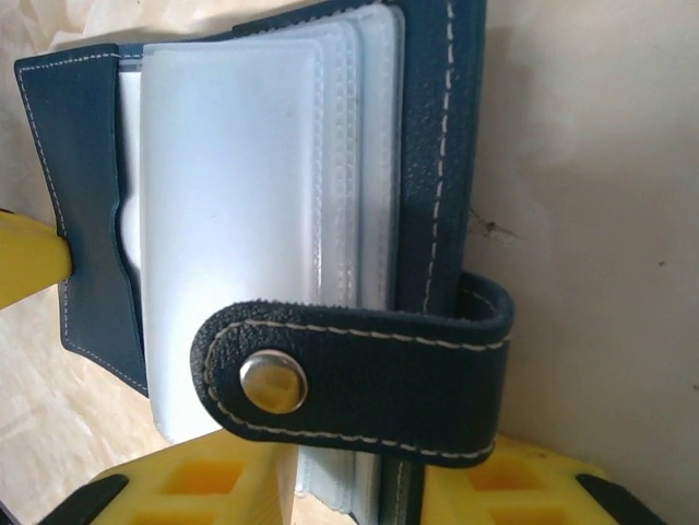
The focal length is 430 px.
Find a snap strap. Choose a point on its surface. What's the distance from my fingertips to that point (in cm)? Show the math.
Where the fingertips would meet: pixel (352, 429), depth ≈ 9.3 cm
Snap strap: pixel (360, 377), depth ≈ 5.7 cm
Ahead = object depth - fingertip depth = 5.7 - 9.3 = -3.6 cm
Right of the fingertips ≈ 0.1 cm
Down from the fingertips ≈ -2.1 cm
Distance = √(ahead² + right² + down²) = √((-3.6)² + 0.1² + (-2.1)²) = 4.2 cm
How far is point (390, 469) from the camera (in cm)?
8.1
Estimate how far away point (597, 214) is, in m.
0.064
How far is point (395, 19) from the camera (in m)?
0.065
